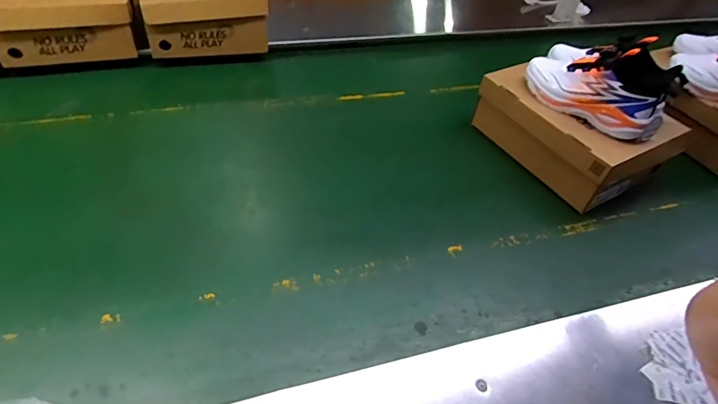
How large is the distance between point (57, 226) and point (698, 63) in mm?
1204

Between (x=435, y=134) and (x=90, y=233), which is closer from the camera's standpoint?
(x=90, y=233)

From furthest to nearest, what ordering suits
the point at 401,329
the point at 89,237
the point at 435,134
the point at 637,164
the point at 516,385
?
the point at 435,134, the point at 637,164, the point at 89,237, the point at 401,329, the point at 516,385

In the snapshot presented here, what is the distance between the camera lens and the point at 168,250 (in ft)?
2.207

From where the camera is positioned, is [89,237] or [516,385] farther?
[89,237]

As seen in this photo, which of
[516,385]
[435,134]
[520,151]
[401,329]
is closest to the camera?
[516,385]

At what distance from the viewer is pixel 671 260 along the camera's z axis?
760 mm

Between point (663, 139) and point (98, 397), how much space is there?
0.923 m

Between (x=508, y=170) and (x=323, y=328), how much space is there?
503 mm

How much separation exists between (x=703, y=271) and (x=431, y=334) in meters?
0.478

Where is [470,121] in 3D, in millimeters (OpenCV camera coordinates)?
(230, -168, 958)

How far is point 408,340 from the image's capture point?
24.12 inches

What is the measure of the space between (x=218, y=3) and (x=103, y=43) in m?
0.246

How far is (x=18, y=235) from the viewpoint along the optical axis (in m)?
0.683

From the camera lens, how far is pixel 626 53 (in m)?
0.753

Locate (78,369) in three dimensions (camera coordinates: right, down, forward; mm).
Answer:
(-332, 198, 548)

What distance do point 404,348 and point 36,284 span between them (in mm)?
503

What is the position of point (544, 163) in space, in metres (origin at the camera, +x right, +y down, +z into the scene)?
(0.338, -0.070, 0.844)

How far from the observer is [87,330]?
22.98 inches

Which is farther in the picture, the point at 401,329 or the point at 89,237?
the point at 89,237

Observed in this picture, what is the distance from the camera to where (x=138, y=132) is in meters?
0.841

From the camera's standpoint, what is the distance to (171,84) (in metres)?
1.002

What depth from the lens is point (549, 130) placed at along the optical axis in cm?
80.3
